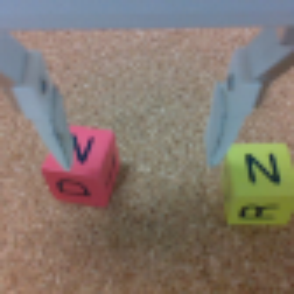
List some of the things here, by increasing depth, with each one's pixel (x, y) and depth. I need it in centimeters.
- yellow letter cube: [257, 180]; 19.9 cm
- red letter cube: [92, 176]; 20.7 cm

